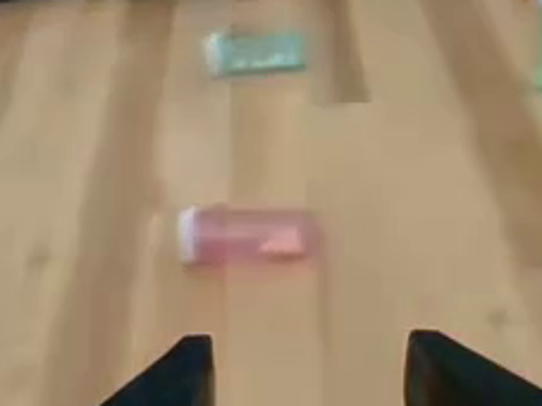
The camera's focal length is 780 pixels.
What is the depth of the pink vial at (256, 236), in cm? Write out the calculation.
Physical size: about 6.8 cm
Edge pixels: (180, 236), (316, 236)
Apparent size = 316 - 180 = 136 px
Distance from the camera = focal length * physical size / apparent size = 780 * 6.8 / 136 = 39.0 cm
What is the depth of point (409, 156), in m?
0.43
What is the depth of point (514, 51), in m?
0.49
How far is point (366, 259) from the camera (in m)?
0.38
